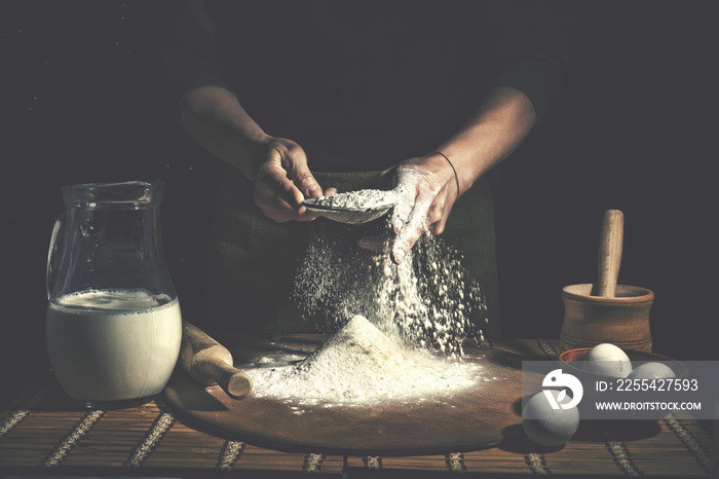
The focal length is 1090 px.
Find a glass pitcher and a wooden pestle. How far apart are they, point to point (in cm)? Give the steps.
Glass pitcher: pixel (111, 294), depth ≈ 107.1 cm
Wooden pestle: pixel (610, 252), depth ≈ 123.6 cm
Gap across the image ≈ 53.1 cm
Depth gap = 123.6 - 107.1 = 16.5 cm
Distance = √(gap across the image² + depth gap²) = √(53.1² + 16.5²) = 55.6 cm
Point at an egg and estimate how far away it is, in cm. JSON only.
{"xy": [549, 421], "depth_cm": 96.8}
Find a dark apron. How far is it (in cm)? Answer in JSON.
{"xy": [282, 246], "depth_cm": 144.7}
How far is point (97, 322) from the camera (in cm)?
102.4
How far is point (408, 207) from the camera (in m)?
1.256
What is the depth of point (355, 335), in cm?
117.5
